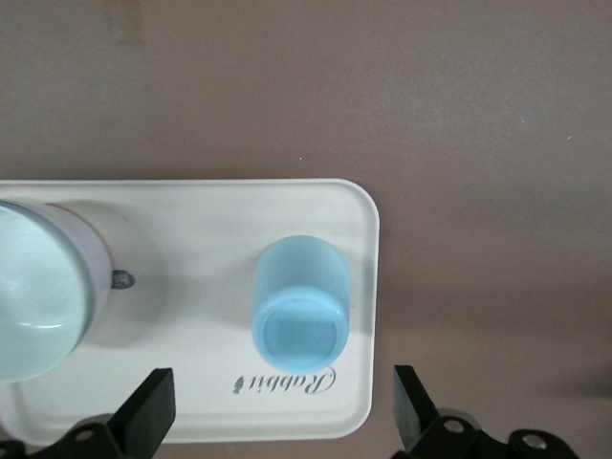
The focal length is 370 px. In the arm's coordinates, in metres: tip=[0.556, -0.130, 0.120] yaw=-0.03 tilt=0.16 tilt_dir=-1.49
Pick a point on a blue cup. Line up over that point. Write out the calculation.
Blue cup: pixel (298, 316)
Spot straight below the gripper: (288, 326)
Error right in the image ~ 0.006 m
Error up in the image ~ 0.005 m
Image right, in the arm's axes = (cos(yaw), sin(yaw)) = (cos(-0.03), sin(-0.03)) = (1.000, -0.030)
Image up, in the arm's axes = (-sin(yaw), cos(yaw)) = (0.030, 1.000)
Move = error right * image right + error up * image up = 0.006 * (1.000, -0.030) + 0.005 * (0.030, 1.000) = (0.006, 0.005) m
Goal = tip + move = (0.556, -0.130) + (0.006, 0.005) = (0.562, -0.125) m
Distance to move = sqrt(0.006**2 + 0.005**2) = 0.008 m
Lined up to begin with (within 0.02 m)? 0.008 < 0.02, so yes
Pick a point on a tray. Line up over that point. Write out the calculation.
Tray: pixel (190, 402)
Spot straight below the gripper: (288, 326)
Error right in the image ~ -0.090 m
Error up in the image ~ -0.115 m
Image right, in the arm's axes = (cos(yaw), sin(yaw)) = (cos(-0.03), sin(-0.03)) = (1.000, -0.030)
Image up, in the arm's axes = (-sin(yaw), cos(yaw)) = (0.030, 1.000)
Move = error right * image right + error up * image up = -0.090 * (1.000, -0.030) + (-0.115) * (0.030, 1.000) = (-0.093, -0.112) m
Goal = tip + move = (0.556, -0.130) + (-0.093, -0.112) = (0.463, -0.242) m
Distance to move = sqrt((-0.093)**2 + (-0.112)**2) = 0.146 m
Lined up to begin with (within 0.02 m)? 0.146 >= 0.02, so no
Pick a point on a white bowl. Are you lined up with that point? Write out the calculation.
White bowl: pixel (33, 296)
Spot straight below the gripper: (288, 326)
Error right in the image ~ -0.190 m
Error up in the image ~ -0.008 m, after correcting for the viewing angle (in raw pixels, the point is above the landing spot)
Image right, in the arm's axes = (cos(yaw), sin(yaw)) = (cos(-0.03), sin(-0.03)) = (1.000, -0.030)
Image up, in the arm's axes = (-sin(yaw), cos(yaw)) = (0.030, 1.000)
Move = error right * image right + error up * image up = -0.190 * (1.000, -0.030) + (-0.008) * (0.030, 1.000) = (-0.190, -0.002) m
Goal = tip + move = (0.556, -0.130) + (-0.190, -0.002) = (0.366, -0.132) m
Distance to move = sqrt((-0.190)**2 + (-0.002)**2) = 0.190 m
Lined up (within 0.02 m)? 0.190 >= 0.02, so no
